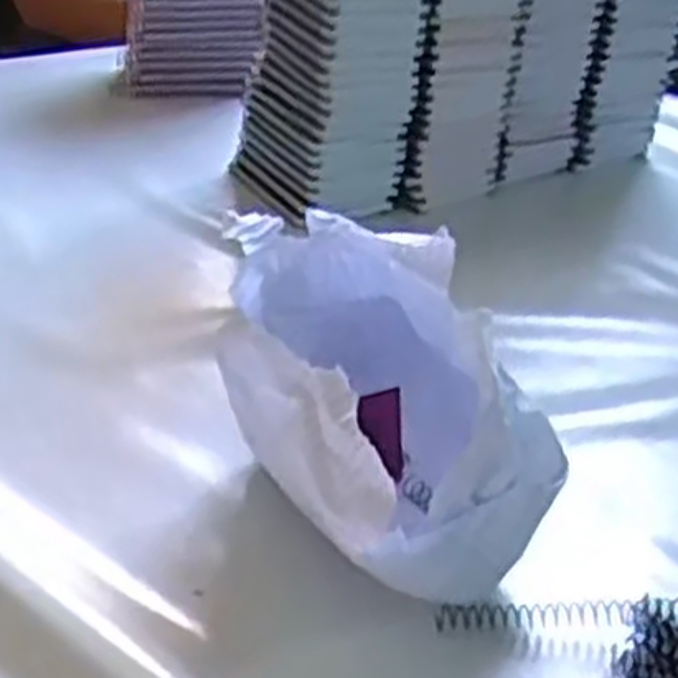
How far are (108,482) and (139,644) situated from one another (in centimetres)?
13.4

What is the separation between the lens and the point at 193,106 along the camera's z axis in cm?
120.2

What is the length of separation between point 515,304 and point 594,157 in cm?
21.1

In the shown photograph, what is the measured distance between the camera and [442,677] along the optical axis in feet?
1.80

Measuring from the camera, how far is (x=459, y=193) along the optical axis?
1.04m

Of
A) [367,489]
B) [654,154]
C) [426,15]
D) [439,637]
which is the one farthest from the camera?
[654,154]

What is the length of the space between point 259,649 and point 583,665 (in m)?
0.16

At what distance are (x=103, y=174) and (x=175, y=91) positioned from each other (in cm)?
21.5

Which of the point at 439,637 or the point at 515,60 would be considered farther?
the point at 515,60

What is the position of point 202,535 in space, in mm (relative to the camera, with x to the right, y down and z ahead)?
(-73, 105, 616)

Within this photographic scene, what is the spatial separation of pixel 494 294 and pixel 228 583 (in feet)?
1.65

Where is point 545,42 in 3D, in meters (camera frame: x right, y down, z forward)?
(0.184, -0.266, 1.030)

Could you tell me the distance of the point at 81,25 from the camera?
1.55 metres

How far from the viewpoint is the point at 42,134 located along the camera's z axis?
1108 millimetres

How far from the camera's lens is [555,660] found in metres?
0.56

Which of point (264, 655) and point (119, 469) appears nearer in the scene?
point (264, 655)

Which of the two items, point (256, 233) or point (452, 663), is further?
point (256, 233)

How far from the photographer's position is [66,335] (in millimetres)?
814

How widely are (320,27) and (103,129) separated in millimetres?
320

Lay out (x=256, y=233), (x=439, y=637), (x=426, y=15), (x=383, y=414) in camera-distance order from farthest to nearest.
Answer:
1. (x=426, y=15)
2. (x=383, y=414)
3. (x=256, y=233)
4. (x=439, y=637)

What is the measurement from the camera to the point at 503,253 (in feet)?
3.53

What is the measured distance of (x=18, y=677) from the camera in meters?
0.52

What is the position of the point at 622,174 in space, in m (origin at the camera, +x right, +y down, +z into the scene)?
(0.283, -0.164, 1.149)
